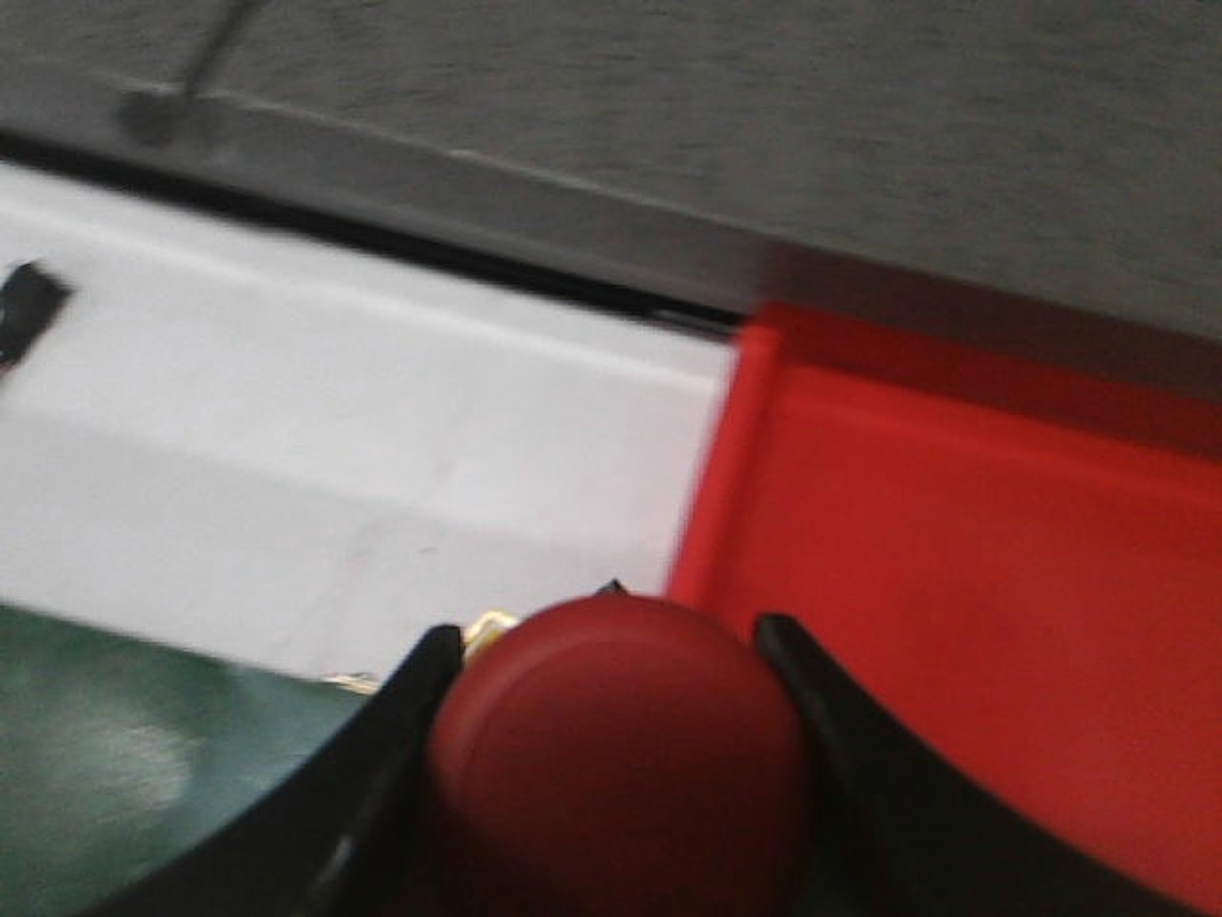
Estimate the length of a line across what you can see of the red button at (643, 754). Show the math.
True span: about 3.4 cm
Edges: (428, 754), (802, 754)
Apparent span = 802 - 428 = 374 px
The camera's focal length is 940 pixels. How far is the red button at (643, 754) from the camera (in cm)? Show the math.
Depth = focal length * true span / apparent span = 940 * 3.4 / 374 = 8.5 cm
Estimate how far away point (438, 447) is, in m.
0.381
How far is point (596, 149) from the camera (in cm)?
32.3
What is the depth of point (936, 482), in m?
0.376
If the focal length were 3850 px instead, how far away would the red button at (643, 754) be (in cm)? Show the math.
Depth = focal length * true span / apparent span = 3850 * 3.4 / 374 = 35.0 cm
